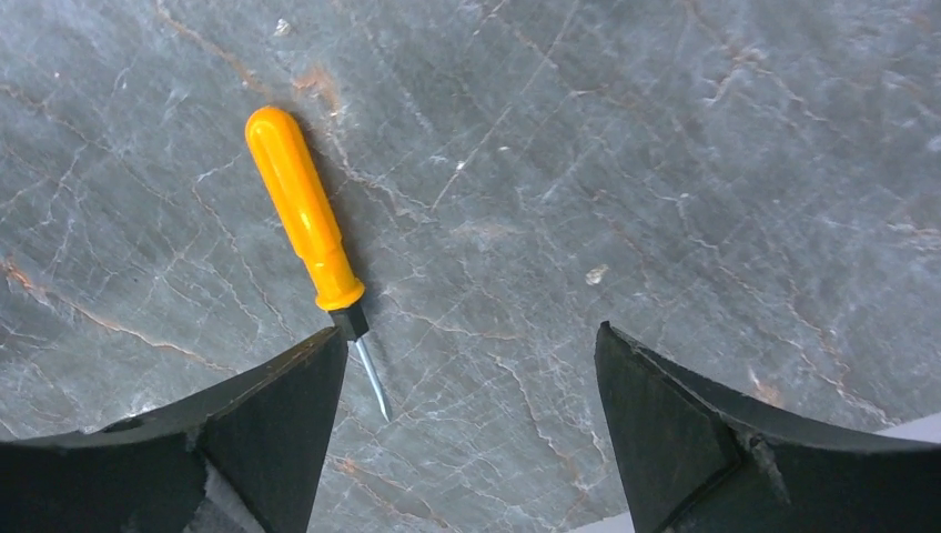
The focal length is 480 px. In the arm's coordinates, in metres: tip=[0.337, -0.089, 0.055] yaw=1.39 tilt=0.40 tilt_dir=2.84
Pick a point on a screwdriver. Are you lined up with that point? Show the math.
Screwdriver: at (272, 130)
Spot straight below the gripper: (458, 254)
Gap right in the picture: about -0.059 m
Gap up in the picture: about 0.052 m
Picture right, in the arm's axes = (cos(yaw), sin(yaw)) = (cos(1.39), sin(1.39)) = (0.180, 0.984)
Picture up, in the arm's axes = (-sin(yaw), cos(yaw)) = (-0.984, 0.180)
Move = gap right * picture right + gap up * picture up = -0.059 * (0.180, 0.984) + 0.052 * (-0.984, 0.180) = (-0.062, -0.049) m
Goal = tip + move = (0.337, -0.089) + (-0.062, -0.049) = (0.275, -0.138) m
Length of the move = sqrt((-0.062)^2 + (-0.049)^2) = 0.079 m
Lined up (within 0.02 m)? 0.079 >= 0.02, so no
